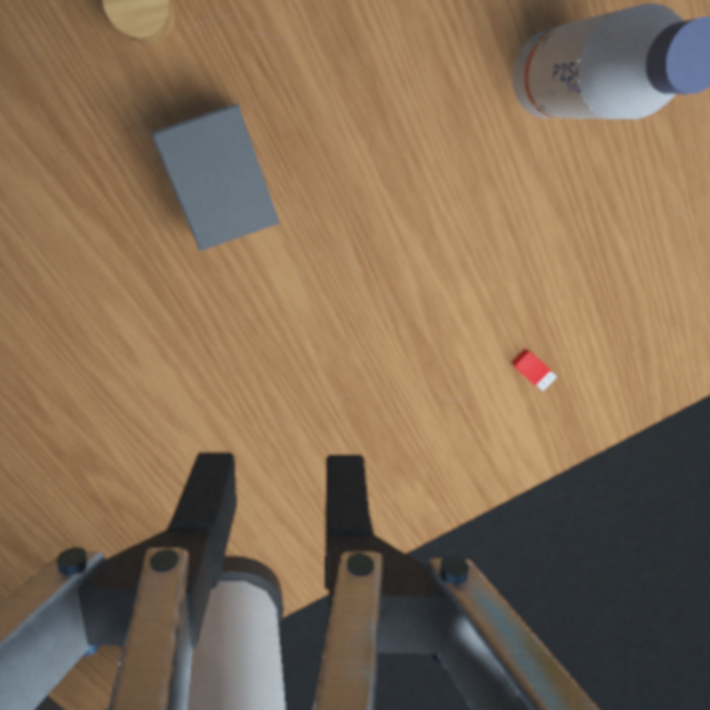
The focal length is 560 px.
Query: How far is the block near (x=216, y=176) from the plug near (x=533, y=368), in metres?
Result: about 0.270m
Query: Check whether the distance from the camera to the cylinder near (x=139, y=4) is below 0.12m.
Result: no
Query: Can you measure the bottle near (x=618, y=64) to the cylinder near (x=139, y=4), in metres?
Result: about 0.233m
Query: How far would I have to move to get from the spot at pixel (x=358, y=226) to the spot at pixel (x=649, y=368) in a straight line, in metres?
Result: about 0.267m
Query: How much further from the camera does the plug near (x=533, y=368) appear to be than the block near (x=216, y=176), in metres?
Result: about 0.139m
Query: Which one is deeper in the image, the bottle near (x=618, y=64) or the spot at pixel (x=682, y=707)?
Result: the spot at pixel (x=682, y=707)
